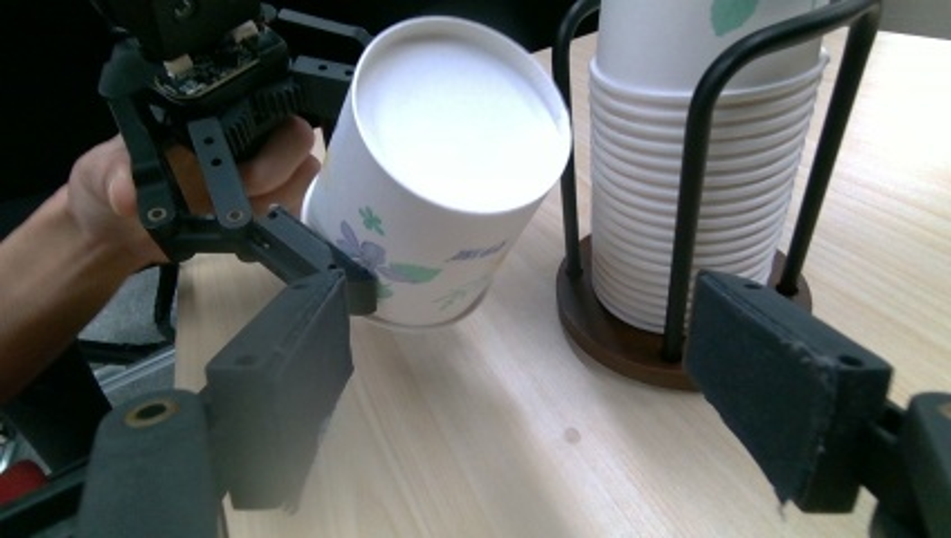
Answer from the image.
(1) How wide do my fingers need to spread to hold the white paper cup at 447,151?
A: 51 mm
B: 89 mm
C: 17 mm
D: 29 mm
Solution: A
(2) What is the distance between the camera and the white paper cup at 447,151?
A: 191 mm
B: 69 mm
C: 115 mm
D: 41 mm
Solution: C
